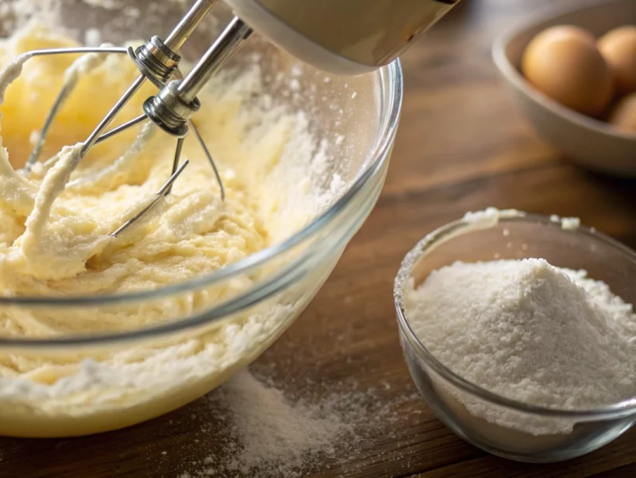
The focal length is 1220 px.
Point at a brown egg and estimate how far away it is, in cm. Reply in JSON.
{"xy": [569, 69], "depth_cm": 68.2}
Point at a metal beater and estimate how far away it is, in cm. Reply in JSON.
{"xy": [163, 102], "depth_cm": 49.9}
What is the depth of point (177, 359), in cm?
47.3
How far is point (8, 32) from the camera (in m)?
0.62
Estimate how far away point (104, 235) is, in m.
0.53
